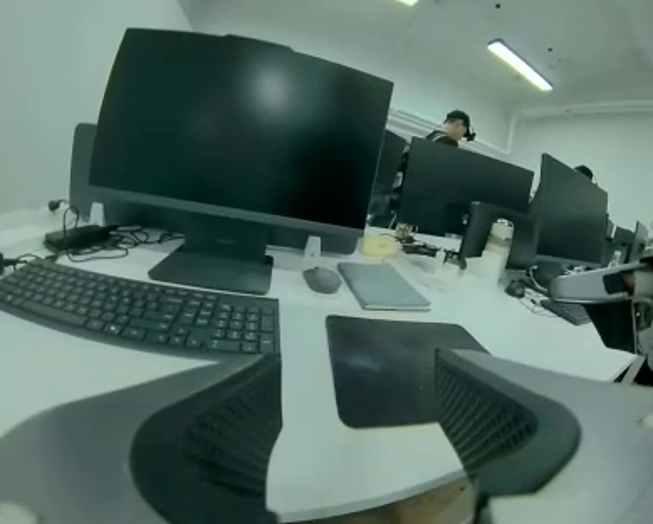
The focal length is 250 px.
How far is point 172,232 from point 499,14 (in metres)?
3.841

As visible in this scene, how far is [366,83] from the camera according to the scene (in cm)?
40.2

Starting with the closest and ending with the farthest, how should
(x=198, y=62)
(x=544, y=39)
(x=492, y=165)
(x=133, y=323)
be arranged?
(x=133, y=323)
(x=198, y=62)
(x=492, y=165)
(x=544, y=39)

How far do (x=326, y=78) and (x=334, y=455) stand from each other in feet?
1.753

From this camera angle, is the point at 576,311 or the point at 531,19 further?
the point at 531,19

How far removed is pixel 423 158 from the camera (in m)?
0.903

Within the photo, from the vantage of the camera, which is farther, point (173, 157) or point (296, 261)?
point (296, 261)

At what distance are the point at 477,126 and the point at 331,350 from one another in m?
4.508

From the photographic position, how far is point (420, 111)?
3.149 metres

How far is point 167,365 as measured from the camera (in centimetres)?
24.3

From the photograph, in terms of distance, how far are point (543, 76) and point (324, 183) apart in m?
3.812

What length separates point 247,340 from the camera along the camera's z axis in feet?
0.967

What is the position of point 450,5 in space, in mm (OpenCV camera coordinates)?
(1393, -3043, 1875)

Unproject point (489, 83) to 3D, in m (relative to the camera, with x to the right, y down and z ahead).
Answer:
(2.684, -2.984, 3.062)

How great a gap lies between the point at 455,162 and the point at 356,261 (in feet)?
2.006

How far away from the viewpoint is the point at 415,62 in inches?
115.06

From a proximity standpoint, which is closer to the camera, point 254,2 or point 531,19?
point 531,19

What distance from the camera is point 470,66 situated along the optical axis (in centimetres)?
283.6

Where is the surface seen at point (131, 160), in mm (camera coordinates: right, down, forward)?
(-353, -168, 380)

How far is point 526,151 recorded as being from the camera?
3.268 meters

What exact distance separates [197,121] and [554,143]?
188.92 inches

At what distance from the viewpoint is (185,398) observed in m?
0.058

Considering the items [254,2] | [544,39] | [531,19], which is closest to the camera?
[531,19]
